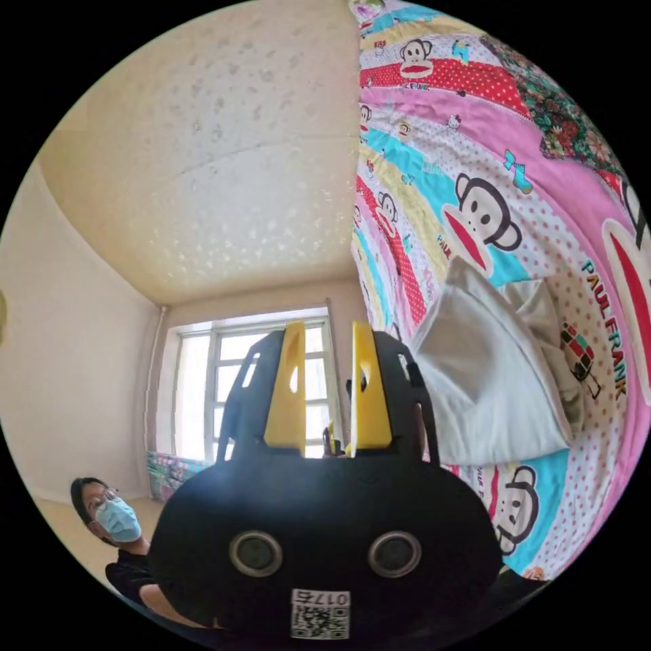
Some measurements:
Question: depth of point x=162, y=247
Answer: 110.8 cm

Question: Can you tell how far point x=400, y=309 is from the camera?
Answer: 76.3 cm

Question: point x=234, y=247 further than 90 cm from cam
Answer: yep

